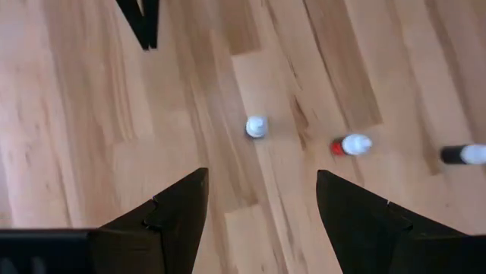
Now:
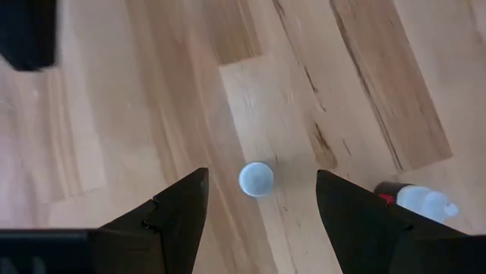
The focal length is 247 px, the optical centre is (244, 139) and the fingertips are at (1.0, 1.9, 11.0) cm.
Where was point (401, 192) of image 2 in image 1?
[345, 139]
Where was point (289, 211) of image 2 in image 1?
[275, 152]
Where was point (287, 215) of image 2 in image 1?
[274, 155]
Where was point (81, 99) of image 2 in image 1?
[135, 72]
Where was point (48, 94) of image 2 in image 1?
[111, 67]
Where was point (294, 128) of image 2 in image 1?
[280, 99]
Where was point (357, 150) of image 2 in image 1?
[322, 116]
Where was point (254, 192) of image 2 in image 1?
[254, 134]
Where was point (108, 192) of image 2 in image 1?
[155, 139]
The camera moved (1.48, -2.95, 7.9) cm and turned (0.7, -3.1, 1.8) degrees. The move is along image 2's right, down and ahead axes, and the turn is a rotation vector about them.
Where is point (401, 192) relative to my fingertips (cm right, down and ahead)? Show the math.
Same point in image 1: (345, 139)
Lens distortion: small
Corrected for the turn = (345, 139) rotated by (-0.7, 3.1, -1.8) degrees = (361, 139)
Shift in y = 139 - 192 = -53 px
Pixels from centre = 139 - 139 = 0 px
Depth = (focal length * move down - pixels from centre * move ahead) / shift = (247 * (-2.95) - 0 * 7.9) / (-53) = (-728.65 - 0) / (-53) = -728.65 / (-53) = 13.7 cm
Right of the camera = (x - centre x) * depth / focal length = (401 - 244) * 13.7 / 247 = 8.7 cm
Down from the camera = (y - centre y) * depth / focal length = (192 - 139) * 13.7 / 247 = 2.9 cm
Offset = (right, down, depth) - fingertips = (8.7, 2.9, 13.7) - (1.0, 1.9, 11.0) = (7.7, 1.0, 2.7) cm
Would closing now pinch that exact spot? no
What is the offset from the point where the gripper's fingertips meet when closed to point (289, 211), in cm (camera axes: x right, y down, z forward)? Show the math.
Same point in image 1: (275, 152)
Lens distortion: small
Corrected for the turn = (275, 152) rotated by (-0.7, 3.1, -1.8) degrees = (289, 154)
Shift in y = 154 - 211 = -57 px
Pixels from centre = 154 - 139 = 15 px
Depth = (focal length * move down - pixels from centre * move ahead) / shift = (247 * (-2.95) - 15 * 7.9) / (-57) = (-728.65 - 118.5) / (-57) = -847.15 / (-57) = 14.9 cm
Right of the camera = (x - centre x) * depth / focal length = (289 - 244) * 14.9 / 247 = 2.7 cm
Down from the camera = (y - centre y) * depth / focal length = (211 - 139) * 14.9 / 247 = 4.3 cm
Offset = (right, down, depth) - fingertips = (2.7, 4.3, 14.9) - (1.0, 1.9, 11.0) = (1.7, 2.4, 3.9) cm
Would closing now pinch that exact spot? no
